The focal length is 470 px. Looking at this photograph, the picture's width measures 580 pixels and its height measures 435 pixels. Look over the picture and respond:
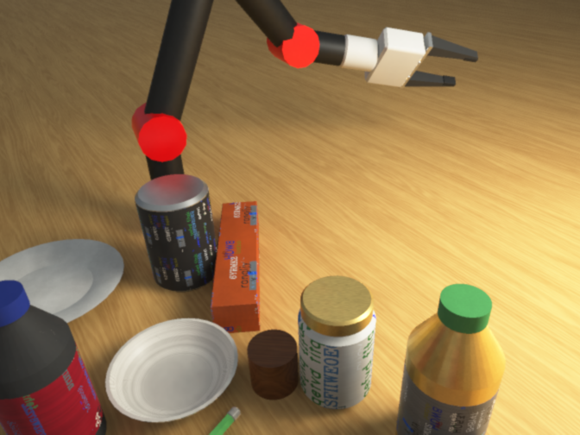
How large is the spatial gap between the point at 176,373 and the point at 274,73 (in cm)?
97.4

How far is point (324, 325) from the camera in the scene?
0.336 meters

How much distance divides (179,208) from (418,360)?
0.269 m

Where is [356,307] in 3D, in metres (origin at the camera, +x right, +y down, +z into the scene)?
(0.048, 0.066, 0.345)

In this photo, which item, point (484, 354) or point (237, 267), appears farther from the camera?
point (237, 267)

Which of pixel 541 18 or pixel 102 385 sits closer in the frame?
pixel 102 385

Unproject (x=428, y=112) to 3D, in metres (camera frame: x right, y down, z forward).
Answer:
(0.283, -0.214, 0.959)

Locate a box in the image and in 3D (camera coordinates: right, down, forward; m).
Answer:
(237, 269), at (-0.053, 0.054, 0.487)

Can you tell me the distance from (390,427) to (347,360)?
72 millimetres

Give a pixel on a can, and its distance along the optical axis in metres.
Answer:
(178, 231), 0.472 metres

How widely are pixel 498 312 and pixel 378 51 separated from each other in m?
0.383

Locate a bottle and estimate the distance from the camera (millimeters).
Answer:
[451,368], 279 millimeters

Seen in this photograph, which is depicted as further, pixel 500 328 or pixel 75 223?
pixel 75 223

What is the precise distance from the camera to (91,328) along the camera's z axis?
477mm

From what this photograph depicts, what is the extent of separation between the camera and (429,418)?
0.987 feet

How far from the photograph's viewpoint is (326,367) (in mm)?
355

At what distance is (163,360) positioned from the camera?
0.433 m

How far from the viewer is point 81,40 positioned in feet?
5.572

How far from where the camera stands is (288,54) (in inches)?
24.57

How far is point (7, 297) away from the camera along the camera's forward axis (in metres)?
0.296
